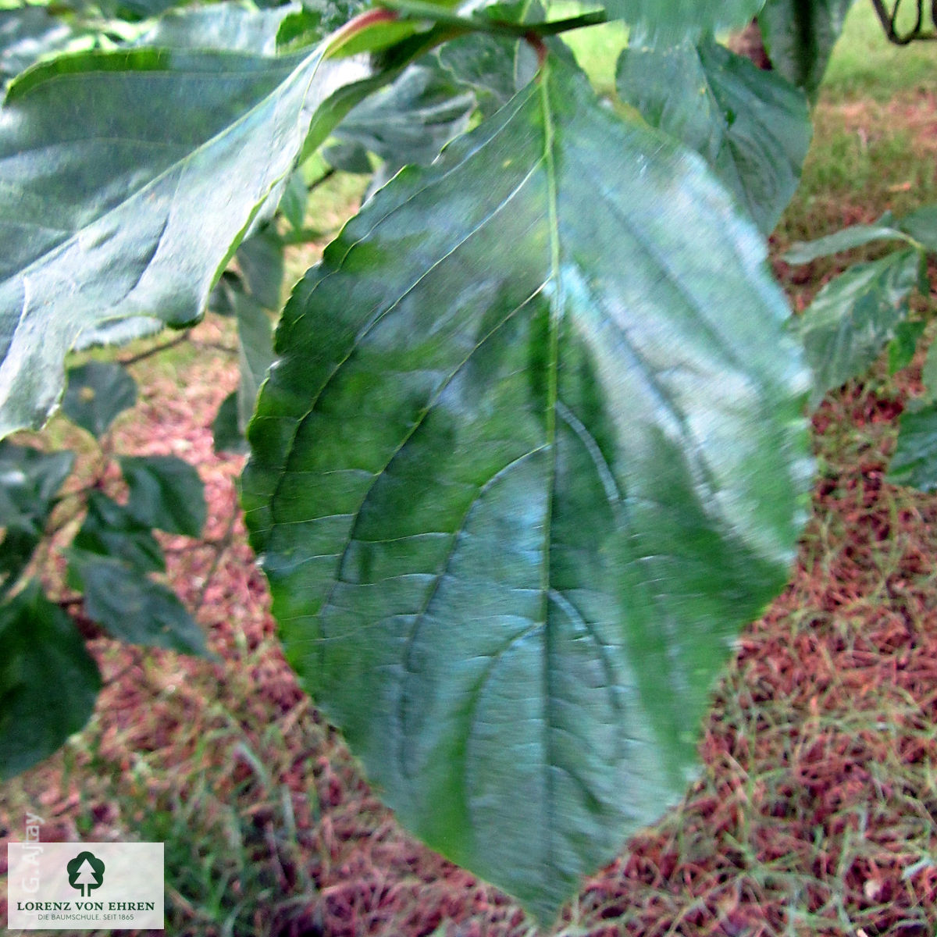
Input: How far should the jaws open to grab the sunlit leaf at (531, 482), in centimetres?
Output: 7.9
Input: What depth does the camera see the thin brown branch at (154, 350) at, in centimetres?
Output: 35.2
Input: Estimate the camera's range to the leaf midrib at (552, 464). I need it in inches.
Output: 6.2
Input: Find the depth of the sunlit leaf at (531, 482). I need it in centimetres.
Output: 15.8
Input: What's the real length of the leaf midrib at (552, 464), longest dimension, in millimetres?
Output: 115
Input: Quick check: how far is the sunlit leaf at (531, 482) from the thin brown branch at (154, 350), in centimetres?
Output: 22.6
